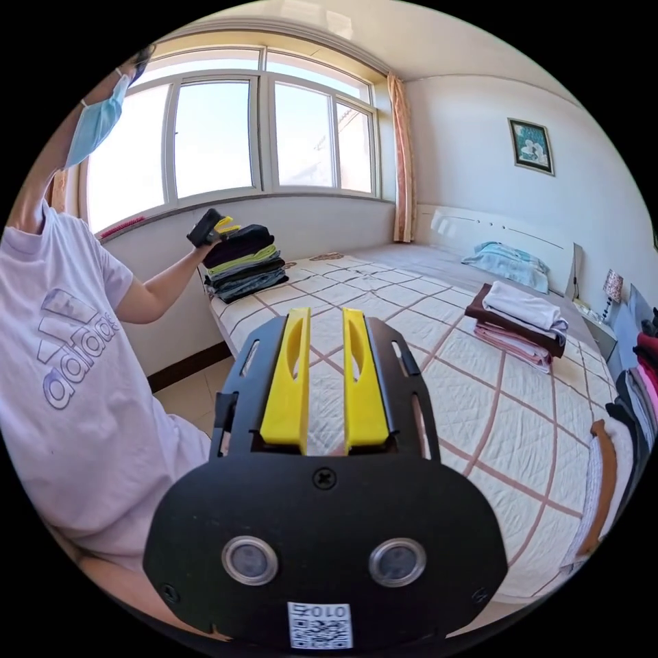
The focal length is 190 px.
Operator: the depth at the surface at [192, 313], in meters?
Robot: roughly 1.17 m
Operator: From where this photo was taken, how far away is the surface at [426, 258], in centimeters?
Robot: roughly 144 cm
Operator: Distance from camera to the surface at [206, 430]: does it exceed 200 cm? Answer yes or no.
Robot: no
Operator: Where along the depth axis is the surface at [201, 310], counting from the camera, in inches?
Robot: roughly 48 in
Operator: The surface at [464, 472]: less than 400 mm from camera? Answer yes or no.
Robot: yes
